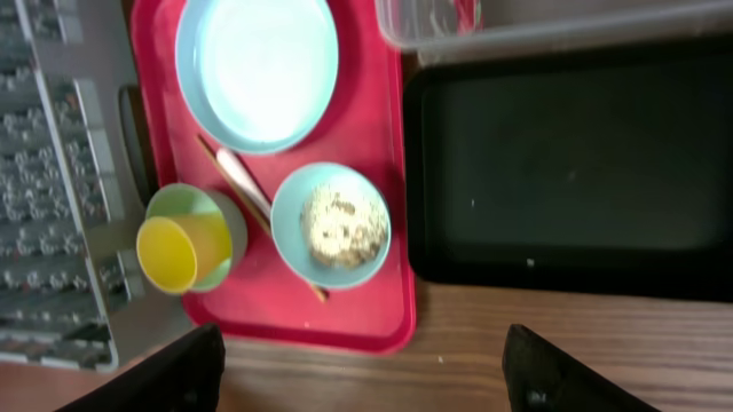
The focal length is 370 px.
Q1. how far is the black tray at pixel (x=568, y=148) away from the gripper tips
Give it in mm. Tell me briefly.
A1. Approximately 286 mm.

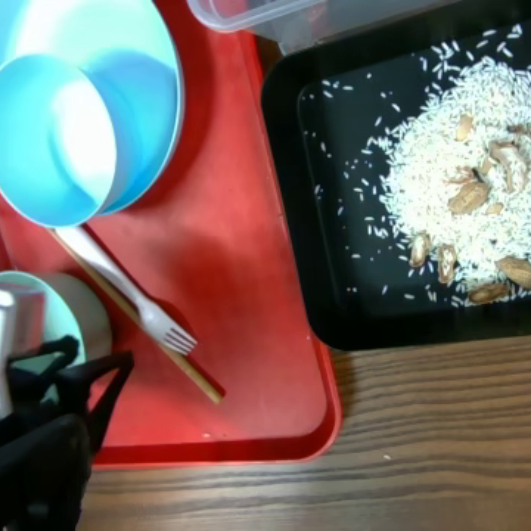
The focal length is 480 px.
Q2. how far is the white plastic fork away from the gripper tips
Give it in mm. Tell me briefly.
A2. Approximately 319 mm.

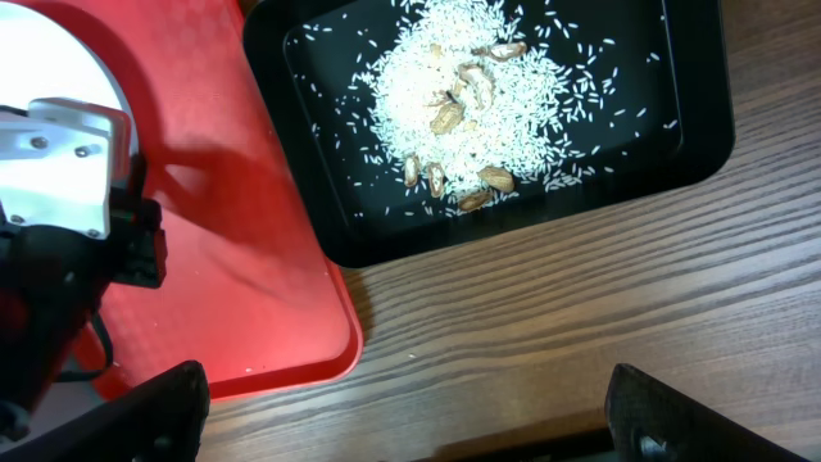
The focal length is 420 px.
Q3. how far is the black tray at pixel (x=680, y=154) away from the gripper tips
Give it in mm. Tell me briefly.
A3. Approximately 275 mm.

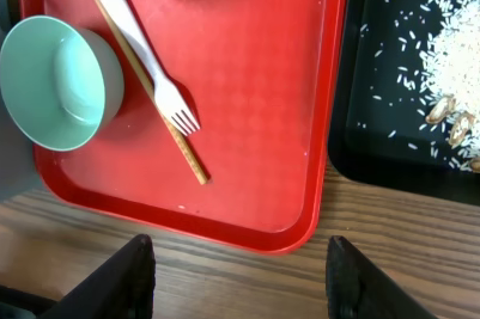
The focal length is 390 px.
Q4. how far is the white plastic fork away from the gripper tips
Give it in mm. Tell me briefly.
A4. Approximately 261 mm.

